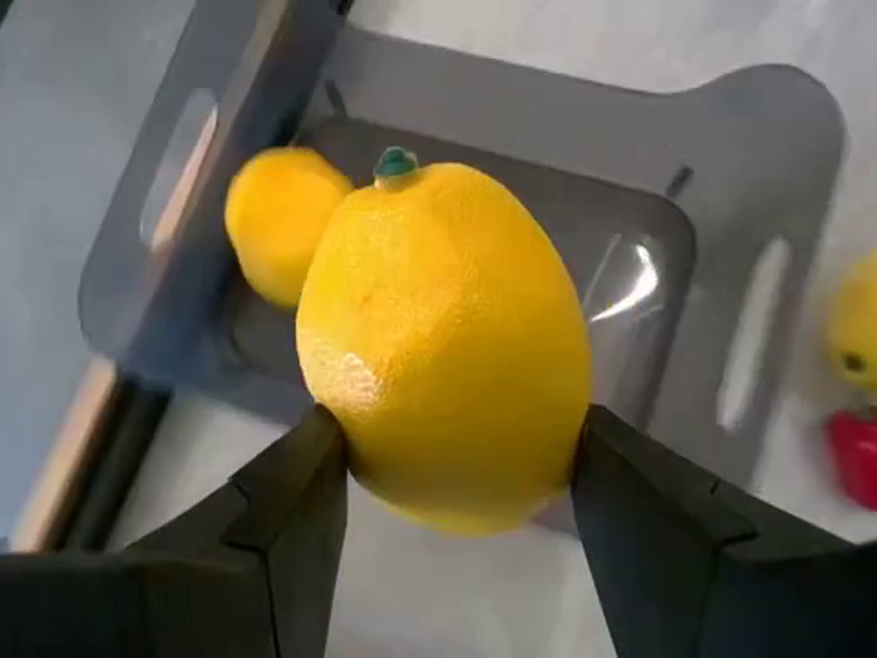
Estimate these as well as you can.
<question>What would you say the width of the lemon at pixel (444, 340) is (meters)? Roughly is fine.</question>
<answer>0.05 meters</answer>
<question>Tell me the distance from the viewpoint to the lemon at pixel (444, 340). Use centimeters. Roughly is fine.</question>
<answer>8 centimeters</answer>
